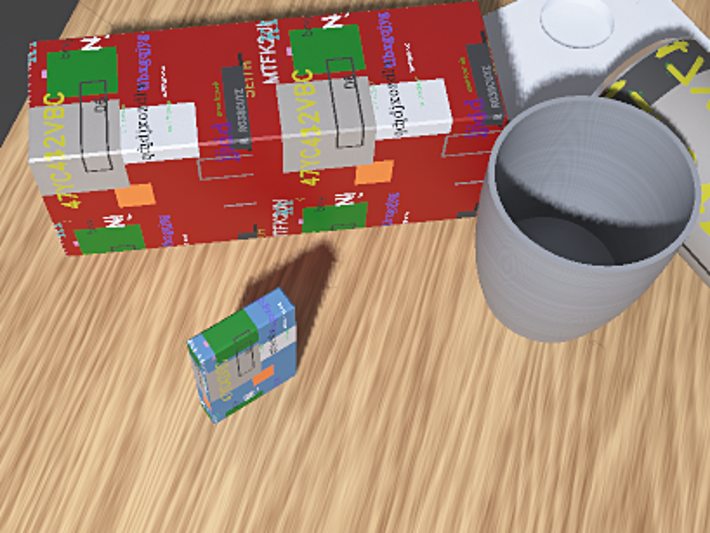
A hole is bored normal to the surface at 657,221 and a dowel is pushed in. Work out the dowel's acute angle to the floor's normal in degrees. Approx. 85 deg.
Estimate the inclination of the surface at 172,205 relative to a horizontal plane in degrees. Approx. 90 deg.
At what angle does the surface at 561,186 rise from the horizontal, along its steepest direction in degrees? Approx. 80 deg.
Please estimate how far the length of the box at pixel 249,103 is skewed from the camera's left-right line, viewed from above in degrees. Approx. 8 deg.
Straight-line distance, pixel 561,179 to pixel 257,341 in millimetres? Approx. 128 mm.
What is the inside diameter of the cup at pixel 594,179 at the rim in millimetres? Approx. 60 mm.
